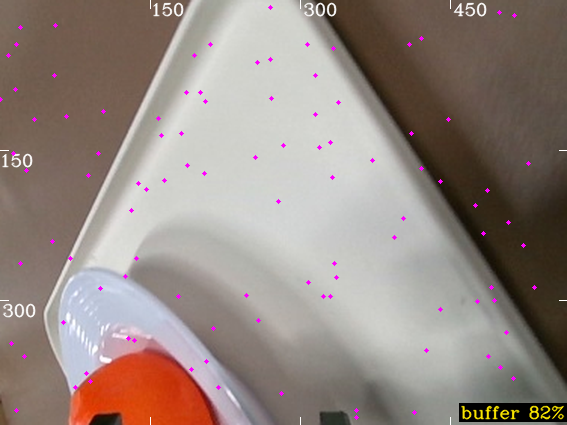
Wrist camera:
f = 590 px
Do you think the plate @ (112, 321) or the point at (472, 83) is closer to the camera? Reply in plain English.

It's the point at (472, 83).

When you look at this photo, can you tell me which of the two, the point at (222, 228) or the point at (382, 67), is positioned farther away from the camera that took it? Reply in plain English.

Probably the point at (222, 228).

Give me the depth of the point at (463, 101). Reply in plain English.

Looks like 14.5 centimeters.

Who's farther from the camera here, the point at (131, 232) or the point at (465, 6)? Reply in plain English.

The point at (131, 232), I'd say.

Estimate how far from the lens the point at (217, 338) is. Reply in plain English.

26.4 centimeters.

